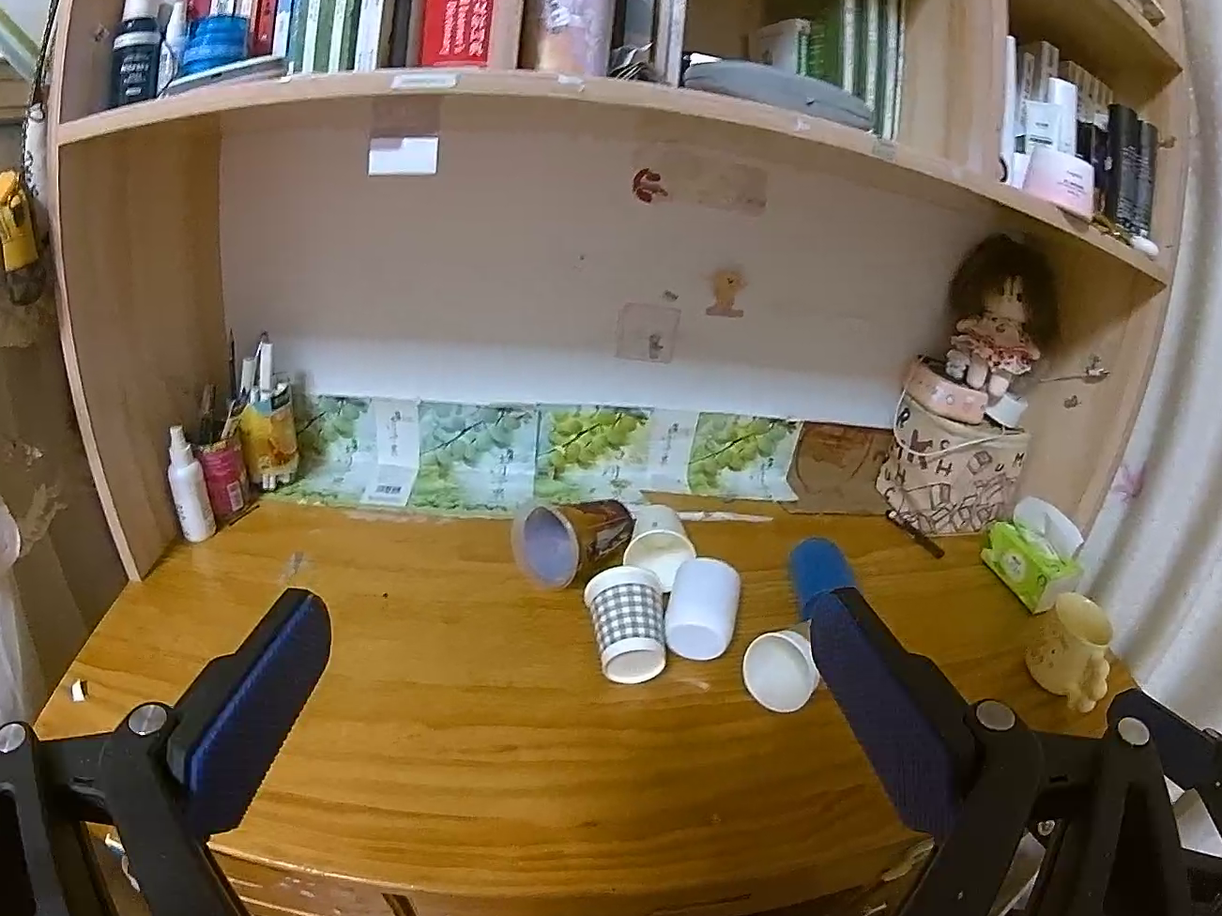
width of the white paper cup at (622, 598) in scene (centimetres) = 5.8
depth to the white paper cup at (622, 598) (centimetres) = 47.1
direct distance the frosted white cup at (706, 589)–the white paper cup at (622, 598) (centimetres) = 8.3
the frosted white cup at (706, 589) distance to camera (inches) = 19.6
